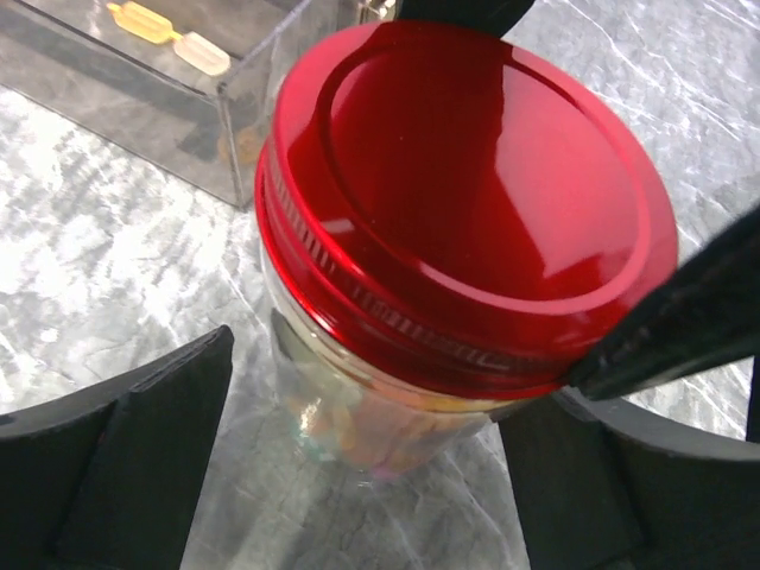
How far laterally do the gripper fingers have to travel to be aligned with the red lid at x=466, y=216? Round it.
2 cm to the right.
